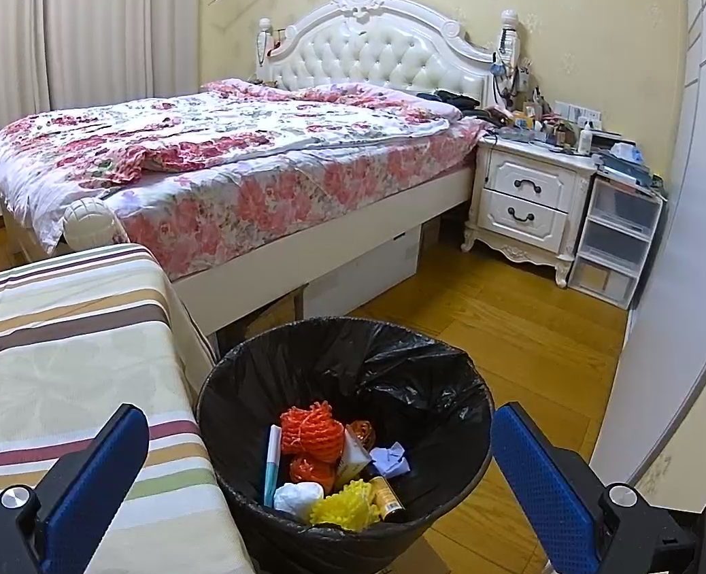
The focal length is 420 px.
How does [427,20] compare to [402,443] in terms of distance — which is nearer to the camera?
[402,443]

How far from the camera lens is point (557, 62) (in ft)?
5.54

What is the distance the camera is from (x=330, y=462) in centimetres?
38.7

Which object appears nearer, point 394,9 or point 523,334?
point 523,334

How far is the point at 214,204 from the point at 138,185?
6.50 inches

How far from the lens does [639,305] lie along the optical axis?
146.7cm

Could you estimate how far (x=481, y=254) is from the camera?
6.390 feet

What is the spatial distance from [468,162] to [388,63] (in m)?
0.89

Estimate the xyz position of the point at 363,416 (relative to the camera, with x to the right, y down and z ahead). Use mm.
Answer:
(13, 145, 457)

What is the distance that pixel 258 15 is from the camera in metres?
2.66

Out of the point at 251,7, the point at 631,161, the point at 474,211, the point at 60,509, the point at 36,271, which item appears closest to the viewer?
the point at 60,509

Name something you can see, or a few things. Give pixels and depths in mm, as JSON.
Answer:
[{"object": "black-lined trash bin", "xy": [252, 390], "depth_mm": 415}, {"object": "white nightstand", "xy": [524, 200], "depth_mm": 1669}, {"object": "white wad", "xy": [298, 496], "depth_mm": 335}, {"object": "striped table", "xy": [35, 370], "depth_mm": 260}, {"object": "floral bed", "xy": [239, 159], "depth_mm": 892}, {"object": "yellow scrubber", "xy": [345, 507], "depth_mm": 325}]

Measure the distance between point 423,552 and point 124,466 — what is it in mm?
518

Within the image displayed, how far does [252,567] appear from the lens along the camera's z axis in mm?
175

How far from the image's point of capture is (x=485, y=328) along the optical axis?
144.0 cm

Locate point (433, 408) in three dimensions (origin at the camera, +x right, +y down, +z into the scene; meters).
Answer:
(0.083, 0.122, 0.408)

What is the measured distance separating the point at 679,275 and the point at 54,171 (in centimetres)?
141.3

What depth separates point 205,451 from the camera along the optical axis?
0.772 ft
